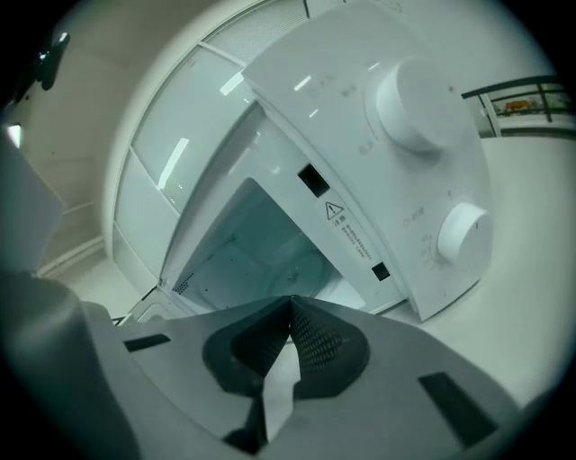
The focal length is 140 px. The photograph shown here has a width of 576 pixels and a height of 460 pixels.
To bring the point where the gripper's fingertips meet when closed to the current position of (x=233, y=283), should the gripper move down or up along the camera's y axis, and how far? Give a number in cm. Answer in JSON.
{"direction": "down", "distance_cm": 9.4}

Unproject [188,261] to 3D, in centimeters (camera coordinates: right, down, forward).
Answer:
(-13.9, 4.6, 16.3)

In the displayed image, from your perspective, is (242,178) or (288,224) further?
(288,224)

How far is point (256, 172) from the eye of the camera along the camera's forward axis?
89 mm

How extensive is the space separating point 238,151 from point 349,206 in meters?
0.09

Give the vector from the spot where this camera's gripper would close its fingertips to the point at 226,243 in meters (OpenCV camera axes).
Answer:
(-0.175, -0.008, 0.275)

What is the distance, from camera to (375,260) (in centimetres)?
9.5

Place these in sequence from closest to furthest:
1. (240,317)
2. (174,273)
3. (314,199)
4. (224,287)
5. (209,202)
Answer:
(240,317), (314,199), (209,202), (174,273), (224,287)

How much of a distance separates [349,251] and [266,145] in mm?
95

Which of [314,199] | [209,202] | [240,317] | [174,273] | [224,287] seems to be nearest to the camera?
[240,317]

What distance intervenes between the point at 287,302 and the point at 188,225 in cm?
12.6

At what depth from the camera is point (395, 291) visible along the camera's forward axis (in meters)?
0.10

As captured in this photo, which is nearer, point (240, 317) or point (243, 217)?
point (240, 317)

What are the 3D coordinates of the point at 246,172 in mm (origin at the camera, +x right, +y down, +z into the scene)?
(-30, -41, 91)

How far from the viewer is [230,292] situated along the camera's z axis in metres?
0.32

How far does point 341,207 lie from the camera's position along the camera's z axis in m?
0.09

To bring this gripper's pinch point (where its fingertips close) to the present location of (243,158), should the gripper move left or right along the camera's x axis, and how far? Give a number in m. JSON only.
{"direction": "left", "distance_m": 0.024}

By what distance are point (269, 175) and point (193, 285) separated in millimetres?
285

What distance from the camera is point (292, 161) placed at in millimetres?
80

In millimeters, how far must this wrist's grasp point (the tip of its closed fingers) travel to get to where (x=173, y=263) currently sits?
172

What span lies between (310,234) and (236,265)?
1.111 ft

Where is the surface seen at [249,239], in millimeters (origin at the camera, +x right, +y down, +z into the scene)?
(-117, 33, 407)

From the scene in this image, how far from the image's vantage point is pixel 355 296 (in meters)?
0.14

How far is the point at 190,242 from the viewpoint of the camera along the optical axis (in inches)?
5.47

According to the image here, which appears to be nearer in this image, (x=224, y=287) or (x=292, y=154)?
(x=292, y=154)

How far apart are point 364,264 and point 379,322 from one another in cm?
5.2

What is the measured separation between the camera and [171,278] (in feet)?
0.60
